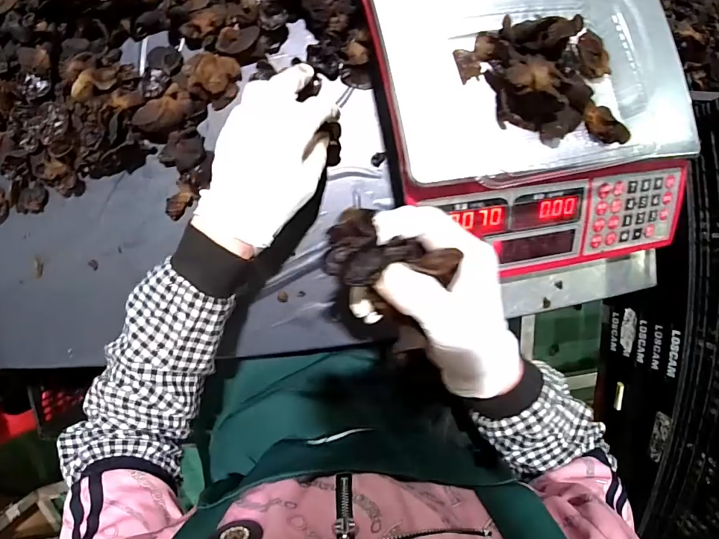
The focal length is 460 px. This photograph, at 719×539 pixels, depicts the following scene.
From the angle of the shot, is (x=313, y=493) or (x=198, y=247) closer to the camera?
(x=313, y=493)

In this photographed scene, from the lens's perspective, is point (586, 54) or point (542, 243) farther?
point (542, 243)

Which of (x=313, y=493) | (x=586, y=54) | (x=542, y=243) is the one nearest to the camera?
(x=313, y=493)

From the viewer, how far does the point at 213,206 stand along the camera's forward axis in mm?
323

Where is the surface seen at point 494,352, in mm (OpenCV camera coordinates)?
(86, 51, 275)

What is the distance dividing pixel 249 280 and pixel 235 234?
0.107 m

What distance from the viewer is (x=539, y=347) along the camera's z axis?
1308 mm

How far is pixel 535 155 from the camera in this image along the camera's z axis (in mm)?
324

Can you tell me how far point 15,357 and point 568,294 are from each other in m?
0.623

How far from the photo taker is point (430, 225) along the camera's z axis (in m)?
0.263

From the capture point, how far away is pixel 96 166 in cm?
38.3

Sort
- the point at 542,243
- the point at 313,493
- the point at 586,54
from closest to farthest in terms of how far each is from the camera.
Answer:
1. the point at 313,493
2. the point at 586,54
3. the point at 542,243

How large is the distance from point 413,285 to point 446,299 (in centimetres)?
2.3

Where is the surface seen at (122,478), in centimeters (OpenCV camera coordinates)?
(-16.4, 15.7, 27.6)

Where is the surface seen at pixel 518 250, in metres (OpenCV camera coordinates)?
(0.141, -0.015, 0.388)

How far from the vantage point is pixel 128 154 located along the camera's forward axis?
401 mm

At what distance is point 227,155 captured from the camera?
1.097 feet

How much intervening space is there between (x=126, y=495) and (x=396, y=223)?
259mm

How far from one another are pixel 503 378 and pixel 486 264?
2.96 inches

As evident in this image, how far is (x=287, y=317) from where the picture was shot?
432 millimetres

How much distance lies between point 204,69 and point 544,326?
3.981 feet

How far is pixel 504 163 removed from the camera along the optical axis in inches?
12.78
